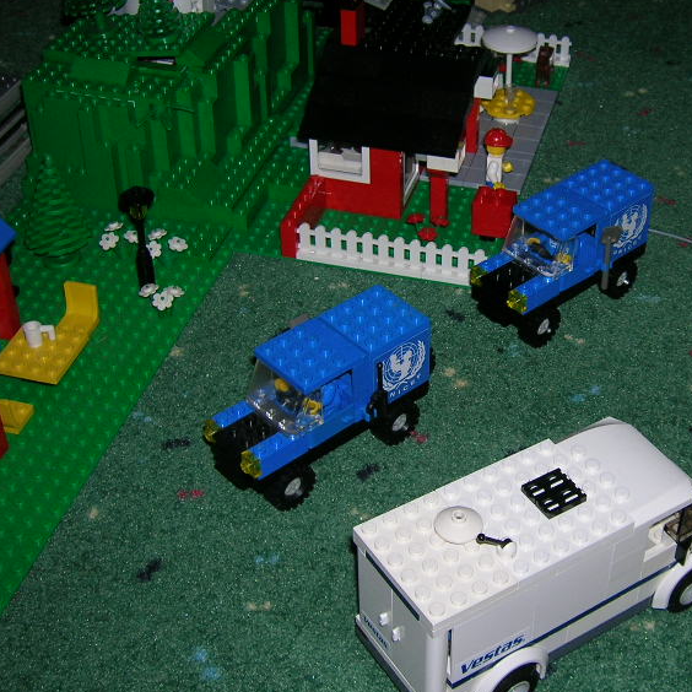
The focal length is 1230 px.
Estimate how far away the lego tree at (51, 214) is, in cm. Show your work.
Endpoints: (51, 157), (51, 261)
Physical size: about 4.9 cm
Apparent size = 261 - 157 = 104 px
Depth = focal length * physical size / apparent size = 1230 * 4.9 / 104 = 58.0 cm
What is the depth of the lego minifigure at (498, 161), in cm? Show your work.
Endpoints: (498, 127), (498, 187)
Physical size: about 3.2 cm
Apparent size = 187 - 127 = 60 px
Depth = focal length * physical size / apparent size = 1230 * 3.2 / 60 = 65.6 cm
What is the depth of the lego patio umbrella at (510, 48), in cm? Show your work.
Endpoints: (510, 25), (510, 121)
Physical size: about 5.6 cm
Apparent size = 121 - 25 = 96 px
Depth = focal length * physical size / apparent size = 1230 * 5.6 / 96 = 71.8 cm
